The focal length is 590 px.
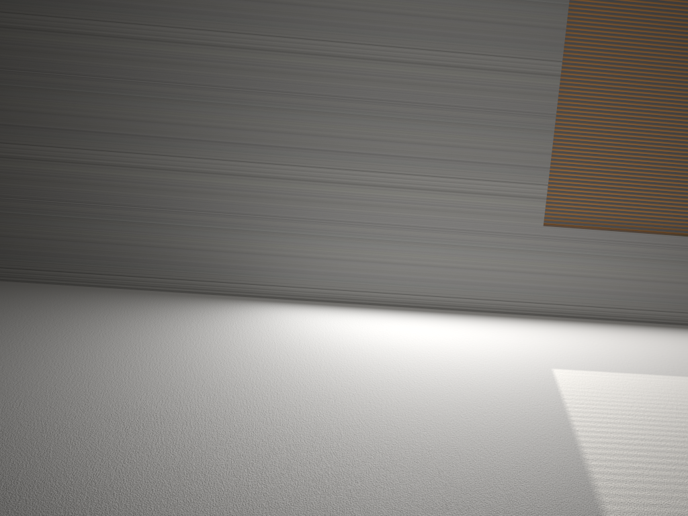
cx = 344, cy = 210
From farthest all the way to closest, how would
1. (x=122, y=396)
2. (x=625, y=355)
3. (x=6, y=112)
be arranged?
(x=6, y=112), (x=625, y=355), (x=122, y=396)

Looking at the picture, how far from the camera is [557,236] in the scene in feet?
14.1

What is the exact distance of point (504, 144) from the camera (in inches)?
166

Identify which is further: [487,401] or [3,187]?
[3,187]

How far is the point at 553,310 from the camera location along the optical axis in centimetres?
437

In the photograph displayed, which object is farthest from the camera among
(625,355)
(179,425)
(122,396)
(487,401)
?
(625,355)

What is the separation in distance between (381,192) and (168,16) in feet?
6.17

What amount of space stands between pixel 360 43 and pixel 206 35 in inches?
41.3

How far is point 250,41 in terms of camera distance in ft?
13.3

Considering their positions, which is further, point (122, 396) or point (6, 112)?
point (6, 112)

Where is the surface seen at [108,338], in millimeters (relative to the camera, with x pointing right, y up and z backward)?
(-1265, -690, -3192)

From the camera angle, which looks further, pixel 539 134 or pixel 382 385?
pixel 539 134

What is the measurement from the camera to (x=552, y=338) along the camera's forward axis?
384cm

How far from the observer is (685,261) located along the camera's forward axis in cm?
437

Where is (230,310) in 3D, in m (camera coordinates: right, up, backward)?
(-0.75, -0.65, -3.90)

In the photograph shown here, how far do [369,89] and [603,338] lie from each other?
2.29 m

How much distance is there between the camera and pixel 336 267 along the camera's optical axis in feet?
14.0

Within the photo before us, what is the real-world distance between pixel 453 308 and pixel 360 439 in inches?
84.8

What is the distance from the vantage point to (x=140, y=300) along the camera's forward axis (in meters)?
3.95

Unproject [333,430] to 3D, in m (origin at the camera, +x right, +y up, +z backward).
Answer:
(-0.04, -0.88, -2.37)

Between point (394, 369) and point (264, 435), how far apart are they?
97cm

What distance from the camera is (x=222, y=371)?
9.41ft

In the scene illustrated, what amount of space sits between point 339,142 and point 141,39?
1.51 m
